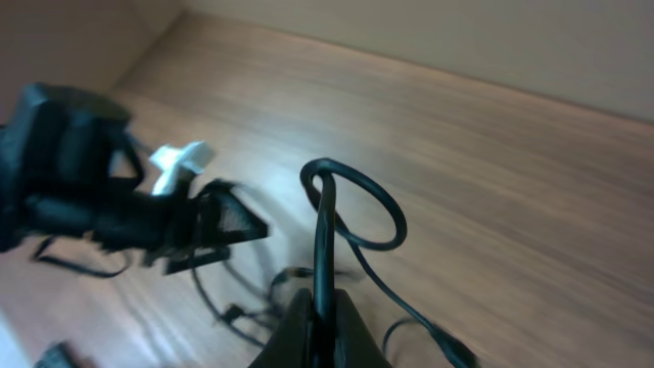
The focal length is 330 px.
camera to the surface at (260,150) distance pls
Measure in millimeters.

I'd say 619 mm.

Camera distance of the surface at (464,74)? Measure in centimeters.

About 56.1 cm.

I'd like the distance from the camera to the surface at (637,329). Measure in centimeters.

Approximately 36.2 cm.

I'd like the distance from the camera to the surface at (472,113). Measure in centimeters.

It's 52.9 cm away.

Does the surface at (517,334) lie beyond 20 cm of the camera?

Yes

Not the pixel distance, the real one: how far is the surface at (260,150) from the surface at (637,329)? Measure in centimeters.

It comes to 57.4 cm.

